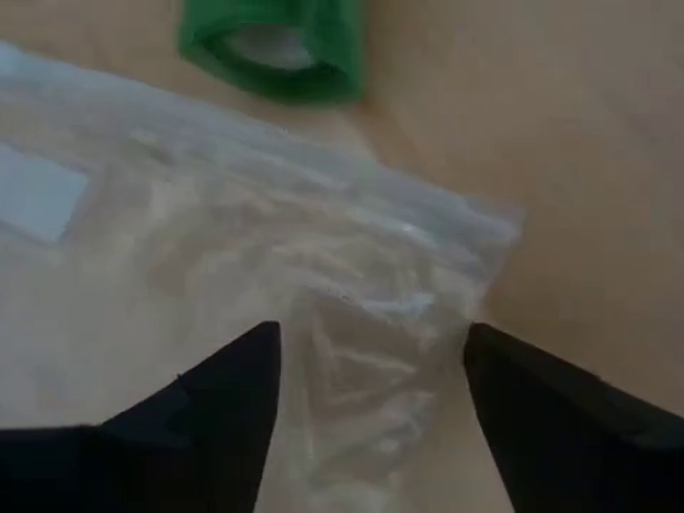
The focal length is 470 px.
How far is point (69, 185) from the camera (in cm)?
13.5
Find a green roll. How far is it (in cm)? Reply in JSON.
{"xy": [278, 44], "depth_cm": 12.0}
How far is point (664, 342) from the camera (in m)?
0.104
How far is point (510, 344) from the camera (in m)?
0.091
